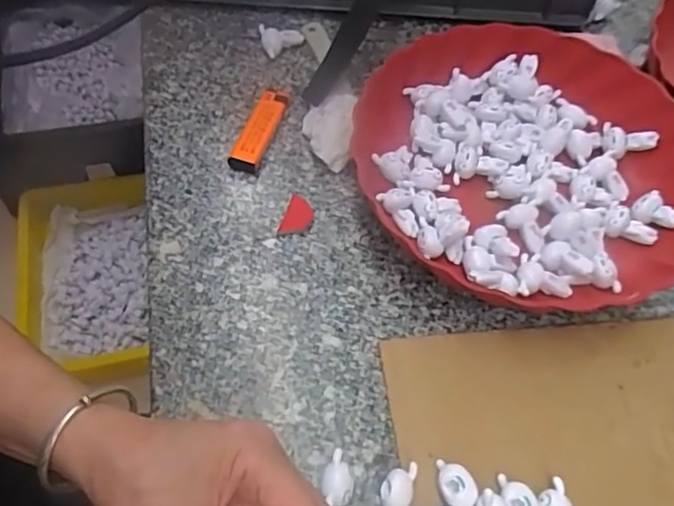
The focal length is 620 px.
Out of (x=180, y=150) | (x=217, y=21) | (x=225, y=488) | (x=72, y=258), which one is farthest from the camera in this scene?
(x=72, y=258)

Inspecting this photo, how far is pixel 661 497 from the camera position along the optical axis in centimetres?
35.5

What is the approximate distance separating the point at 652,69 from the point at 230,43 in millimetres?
346

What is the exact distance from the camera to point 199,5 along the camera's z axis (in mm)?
575

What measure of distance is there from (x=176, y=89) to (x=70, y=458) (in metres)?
0.335

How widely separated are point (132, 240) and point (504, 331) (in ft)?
3.219

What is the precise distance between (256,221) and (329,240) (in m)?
0.055

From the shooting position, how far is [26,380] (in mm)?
303

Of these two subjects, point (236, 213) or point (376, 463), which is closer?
point (376, 463)

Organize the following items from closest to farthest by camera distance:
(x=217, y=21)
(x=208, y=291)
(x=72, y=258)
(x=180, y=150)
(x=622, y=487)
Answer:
1. (x=622, y=487)
2. (x=208, y=291)
3. (x=180, y=150)
4. (x=217, y=21)
5. (x=72, y=258)

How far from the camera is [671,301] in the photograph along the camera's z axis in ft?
1.413

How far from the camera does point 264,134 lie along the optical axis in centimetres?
47.4

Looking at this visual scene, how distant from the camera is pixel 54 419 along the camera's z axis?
0.284m

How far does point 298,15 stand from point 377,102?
161mm

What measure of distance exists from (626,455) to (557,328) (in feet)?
0.280

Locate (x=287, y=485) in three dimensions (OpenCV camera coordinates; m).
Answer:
(-0.021, 0.098, 0.257)

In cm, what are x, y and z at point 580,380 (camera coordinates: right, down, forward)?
(14.9, 7.9, 38.7)

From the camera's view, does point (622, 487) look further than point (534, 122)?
No

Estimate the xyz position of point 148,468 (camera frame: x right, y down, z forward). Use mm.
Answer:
(-81, 92, 258)

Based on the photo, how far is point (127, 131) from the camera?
3.960 feet

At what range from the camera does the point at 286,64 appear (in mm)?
540

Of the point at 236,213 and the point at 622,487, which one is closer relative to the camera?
the point at 622,487

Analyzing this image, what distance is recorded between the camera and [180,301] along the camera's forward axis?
0.407 metres
